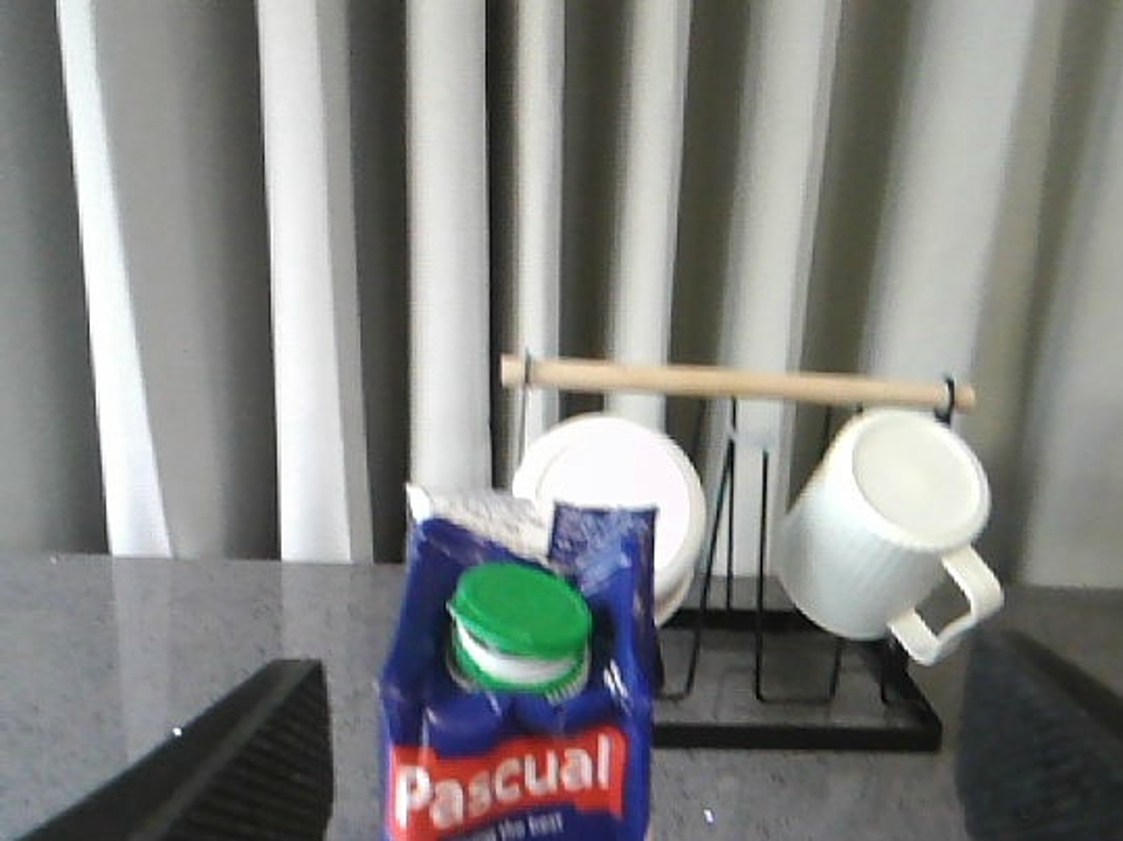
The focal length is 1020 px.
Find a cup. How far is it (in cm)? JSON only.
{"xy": [886, 519], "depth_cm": 45.5}
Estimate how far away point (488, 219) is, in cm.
61.9
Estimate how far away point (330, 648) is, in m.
0.571
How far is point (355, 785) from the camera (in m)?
0.460
